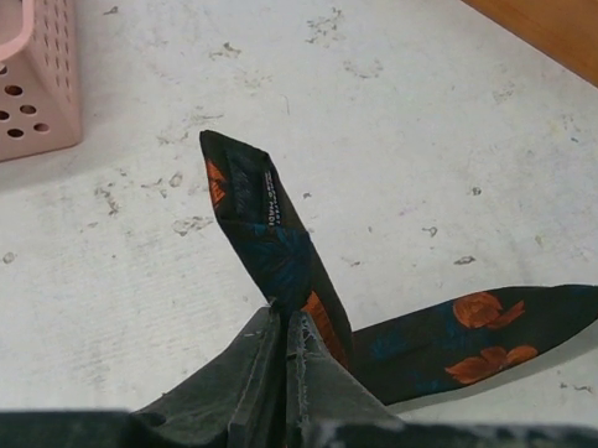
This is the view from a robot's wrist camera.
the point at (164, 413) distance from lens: 7 cm
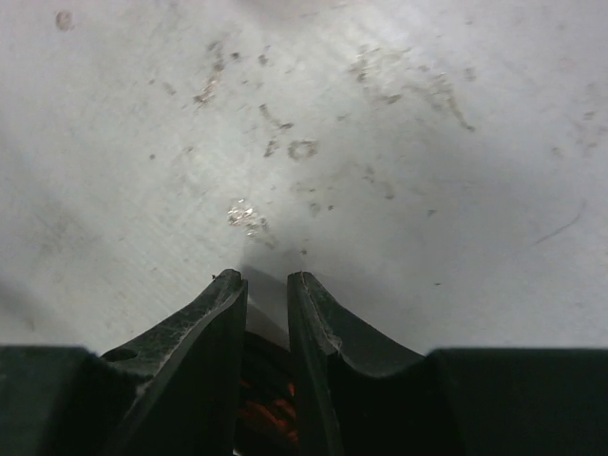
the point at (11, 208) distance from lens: 17 cm
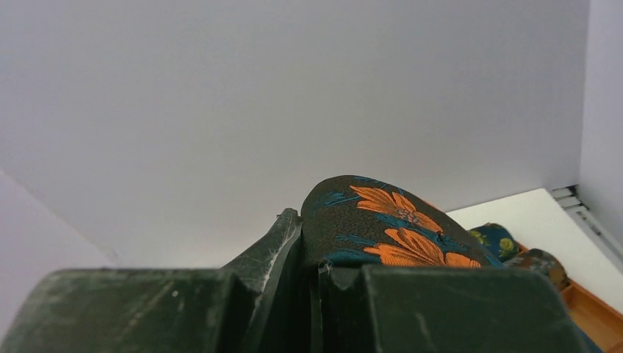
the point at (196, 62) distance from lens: 58 cm
